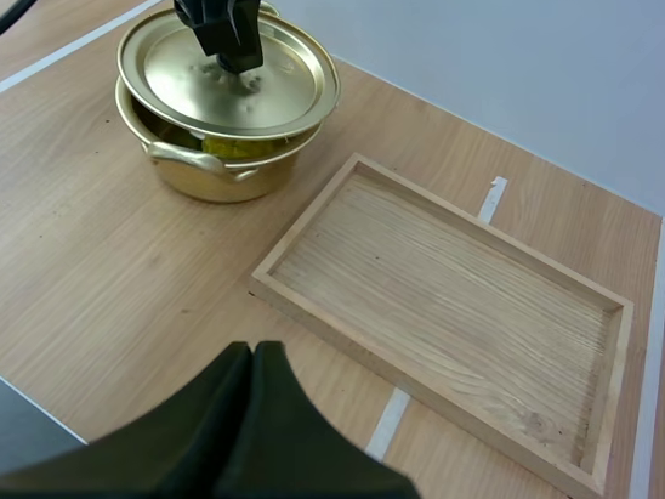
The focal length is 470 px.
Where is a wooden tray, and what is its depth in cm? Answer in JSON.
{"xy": [452, 290], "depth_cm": 37.6}
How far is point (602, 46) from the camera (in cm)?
40.3
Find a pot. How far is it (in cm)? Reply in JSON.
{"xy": [222, 175], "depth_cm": 33.4}
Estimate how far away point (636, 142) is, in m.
0.44
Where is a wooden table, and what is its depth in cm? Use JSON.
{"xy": [64, 243], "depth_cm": 35.9}
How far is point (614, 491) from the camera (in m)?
0.31
